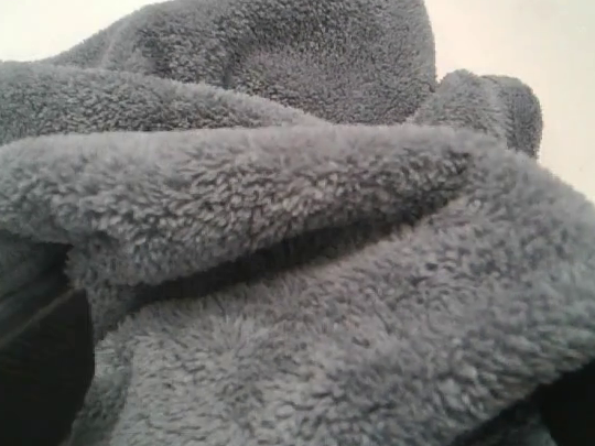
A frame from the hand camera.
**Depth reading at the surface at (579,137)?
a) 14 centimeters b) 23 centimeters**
b

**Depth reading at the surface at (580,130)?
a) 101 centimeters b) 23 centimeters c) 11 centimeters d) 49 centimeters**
b

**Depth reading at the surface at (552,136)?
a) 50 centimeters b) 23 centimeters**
b

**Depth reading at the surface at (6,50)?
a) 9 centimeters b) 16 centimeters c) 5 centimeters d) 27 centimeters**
d

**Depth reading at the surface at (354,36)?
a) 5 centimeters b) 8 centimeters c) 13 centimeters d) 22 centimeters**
d

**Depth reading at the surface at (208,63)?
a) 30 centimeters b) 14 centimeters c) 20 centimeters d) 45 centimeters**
c

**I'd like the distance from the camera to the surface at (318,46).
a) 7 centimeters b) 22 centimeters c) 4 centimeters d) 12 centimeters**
b

